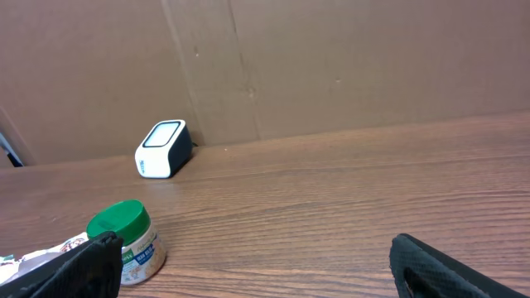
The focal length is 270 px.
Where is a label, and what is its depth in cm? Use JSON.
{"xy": [142, 253], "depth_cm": 31.8}
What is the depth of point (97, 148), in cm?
79.3
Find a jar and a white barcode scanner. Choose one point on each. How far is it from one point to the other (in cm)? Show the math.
Jar: pixel (124, 218), depth ≈ 31.3 cm
White barcode scanner: pixel (162, 154), depth ≈ 55.2 cm
Difference across the image ≈ 8.2 cm
Depth difference = 55.2 − 31.3 = 23.9 cm
Total distance = √(difference across the image² + depth difference²) = √(8.2² + 23.9²) = 25.3 cm
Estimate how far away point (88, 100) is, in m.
0.720
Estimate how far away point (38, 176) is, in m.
0.740
